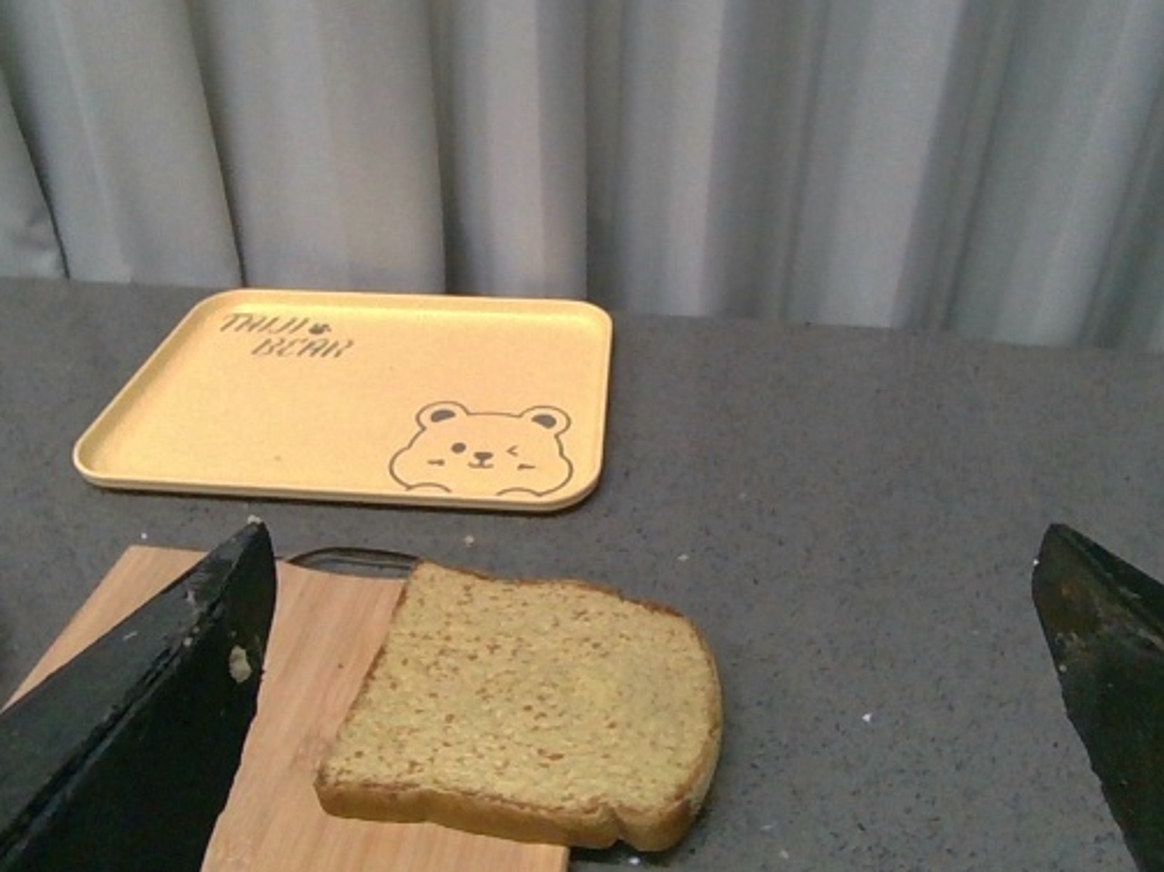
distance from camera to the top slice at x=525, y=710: 36.5 centimetres
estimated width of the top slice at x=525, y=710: 14.3 centimetres
